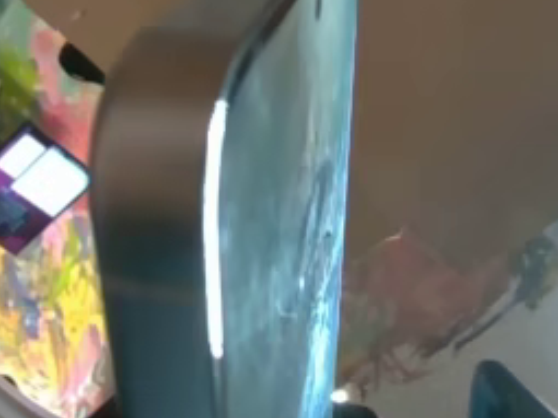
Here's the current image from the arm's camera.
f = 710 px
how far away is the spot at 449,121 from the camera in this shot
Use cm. about 95.5cm
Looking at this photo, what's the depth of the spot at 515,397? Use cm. about 8.0cm
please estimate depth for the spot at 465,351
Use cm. about 318.2cm
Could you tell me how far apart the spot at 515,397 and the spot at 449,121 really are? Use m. about 0.911m
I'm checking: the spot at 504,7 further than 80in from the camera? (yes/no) no
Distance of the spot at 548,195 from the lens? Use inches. about 39.7in
